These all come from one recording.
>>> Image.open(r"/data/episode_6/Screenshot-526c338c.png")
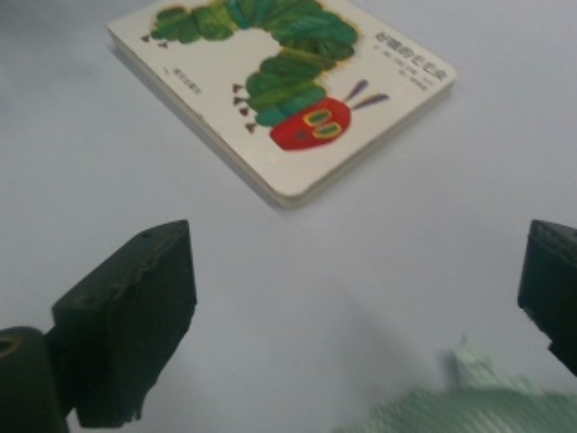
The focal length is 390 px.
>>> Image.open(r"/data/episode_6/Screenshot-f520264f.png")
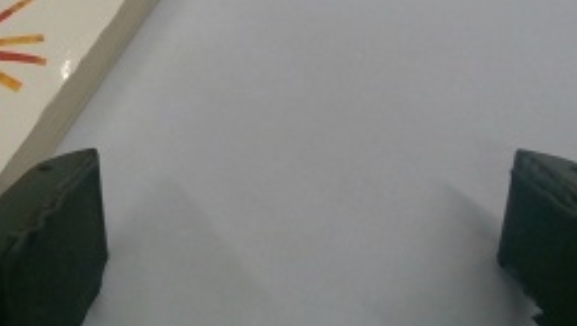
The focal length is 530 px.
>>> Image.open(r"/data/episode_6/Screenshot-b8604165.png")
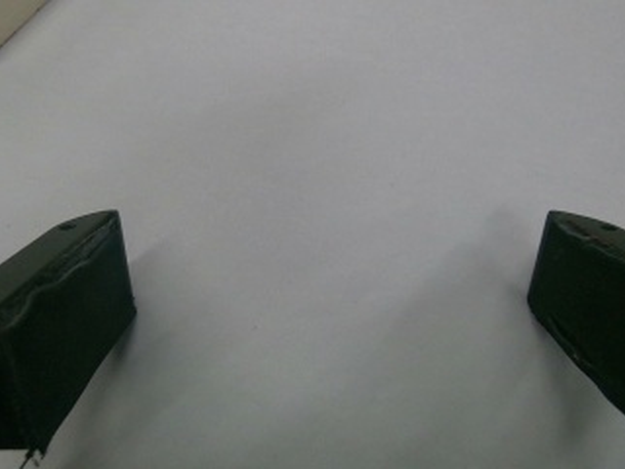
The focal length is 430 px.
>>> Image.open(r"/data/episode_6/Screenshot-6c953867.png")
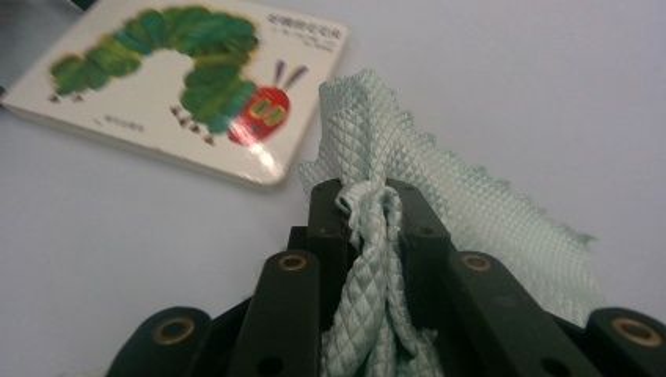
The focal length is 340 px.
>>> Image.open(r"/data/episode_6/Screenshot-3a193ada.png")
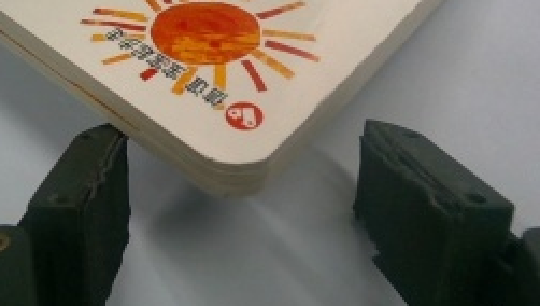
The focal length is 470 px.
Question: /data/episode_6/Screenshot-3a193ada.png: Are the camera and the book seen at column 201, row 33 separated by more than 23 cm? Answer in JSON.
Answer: {"result": false}

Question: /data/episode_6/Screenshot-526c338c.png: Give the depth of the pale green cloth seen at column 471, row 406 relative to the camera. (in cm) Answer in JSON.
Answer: {"result_cm": 13.5}

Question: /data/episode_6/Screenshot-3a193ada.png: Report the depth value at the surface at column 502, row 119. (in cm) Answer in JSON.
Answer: {"result_cm": 12.4}

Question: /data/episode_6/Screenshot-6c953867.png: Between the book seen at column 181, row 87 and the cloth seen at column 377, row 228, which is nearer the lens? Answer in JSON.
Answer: {"result": "cloth"}

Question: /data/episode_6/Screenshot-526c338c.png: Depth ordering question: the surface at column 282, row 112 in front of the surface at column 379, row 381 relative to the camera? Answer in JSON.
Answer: {"result": false}

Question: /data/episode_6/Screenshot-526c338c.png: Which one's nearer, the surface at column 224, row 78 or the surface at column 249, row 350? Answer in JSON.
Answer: {"result": "surface at column 249, row 350"}

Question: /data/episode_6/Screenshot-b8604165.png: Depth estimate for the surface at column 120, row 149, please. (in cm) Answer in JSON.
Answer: {"result_cm": 11.1}

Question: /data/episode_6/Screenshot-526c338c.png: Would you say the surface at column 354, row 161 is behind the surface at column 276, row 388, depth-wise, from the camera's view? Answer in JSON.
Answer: {"result": true}

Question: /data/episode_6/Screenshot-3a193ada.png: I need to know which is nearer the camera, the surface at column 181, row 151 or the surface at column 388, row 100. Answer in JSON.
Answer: {"result": "surface at column 181, row 151"}

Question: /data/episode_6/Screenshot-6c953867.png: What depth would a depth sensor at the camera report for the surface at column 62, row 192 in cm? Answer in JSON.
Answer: {"result_cm": 19.0}

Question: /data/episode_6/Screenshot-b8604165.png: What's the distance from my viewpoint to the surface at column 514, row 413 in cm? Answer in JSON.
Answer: {"result_cm": 8.8}

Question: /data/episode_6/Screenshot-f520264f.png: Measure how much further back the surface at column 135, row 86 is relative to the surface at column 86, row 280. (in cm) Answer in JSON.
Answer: {"result_cm": 4.1}

